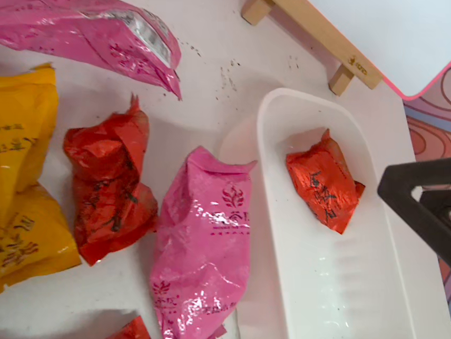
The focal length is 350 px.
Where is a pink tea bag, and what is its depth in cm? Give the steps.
Pixel: (203, 232)
Opposite edges: (154, 254), (249, 267)
Span in pixels = √((249 - 154)² + (267 - 254)²) = 96 px
Real span ≈ 5.7 cm
Depth = focal length · real span / span in pixels = 350 · 5.7 / 96 = 20.8 cm
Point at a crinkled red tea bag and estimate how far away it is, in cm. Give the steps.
Pixel: (326, 186)
Opposite edges: (306, 151), (350, 219)
Span in pixels = √((350 - 306)² + (219 - 151)²) = 81 px
Real span ≈ 7.7 cm
Depth = focal length · real span / span in pixels = 350 · 7.7 / 81 = 33.3 cm
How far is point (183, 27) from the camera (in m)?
0.32
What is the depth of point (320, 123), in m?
0.34
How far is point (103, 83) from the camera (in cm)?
25.2
